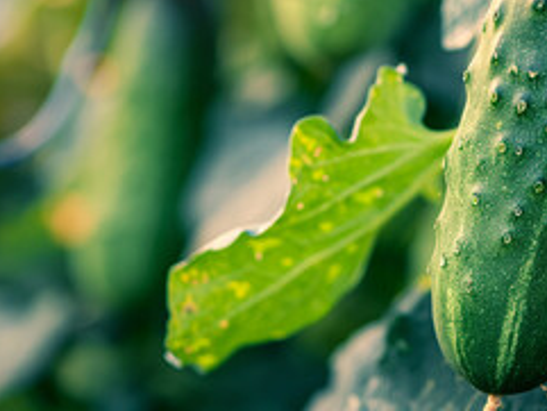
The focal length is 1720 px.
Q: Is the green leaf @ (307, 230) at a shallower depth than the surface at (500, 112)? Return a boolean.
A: false
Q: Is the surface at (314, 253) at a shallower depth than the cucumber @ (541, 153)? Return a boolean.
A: false
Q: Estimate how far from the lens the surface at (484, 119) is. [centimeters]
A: 41.0
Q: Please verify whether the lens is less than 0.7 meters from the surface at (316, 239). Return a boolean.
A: true
